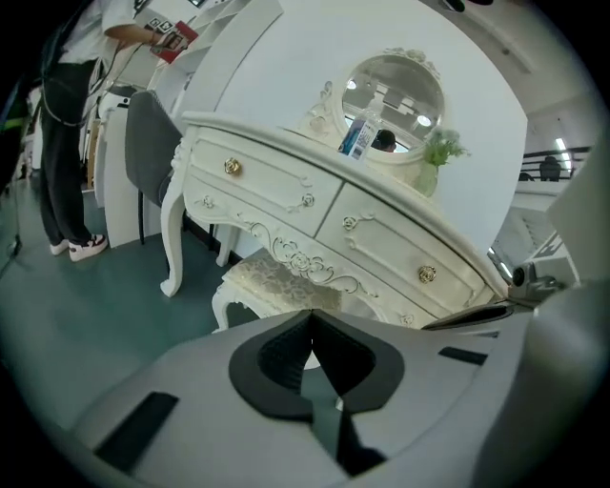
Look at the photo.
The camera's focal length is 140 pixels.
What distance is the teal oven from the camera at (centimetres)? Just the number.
Teal oven not visible

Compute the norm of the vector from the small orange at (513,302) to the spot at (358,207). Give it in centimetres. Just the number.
Not found

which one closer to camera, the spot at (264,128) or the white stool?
spot at (264,128)

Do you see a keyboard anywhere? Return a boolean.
False

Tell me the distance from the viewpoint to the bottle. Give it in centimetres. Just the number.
25

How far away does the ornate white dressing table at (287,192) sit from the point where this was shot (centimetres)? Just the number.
25

